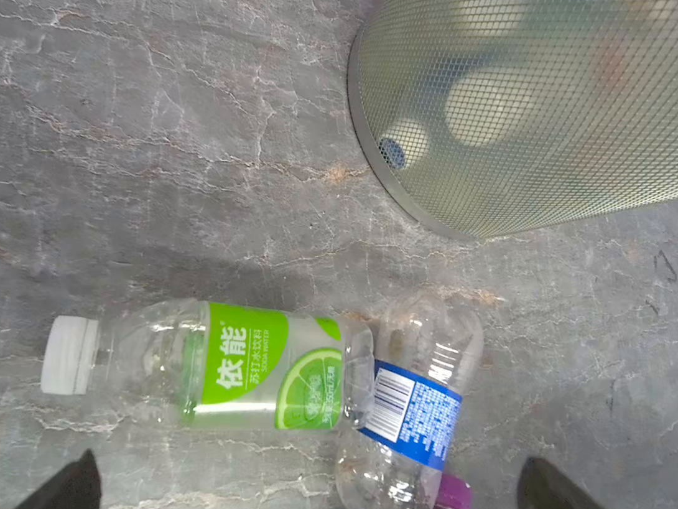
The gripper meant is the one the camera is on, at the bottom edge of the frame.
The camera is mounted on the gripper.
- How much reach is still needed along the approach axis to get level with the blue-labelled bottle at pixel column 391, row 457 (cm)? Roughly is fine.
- about 10 cm
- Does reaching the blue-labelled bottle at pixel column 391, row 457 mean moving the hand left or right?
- right
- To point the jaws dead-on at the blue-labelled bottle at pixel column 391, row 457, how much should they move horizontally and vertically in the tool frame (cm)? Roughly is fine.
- right by 5 cm, down by 12 cm
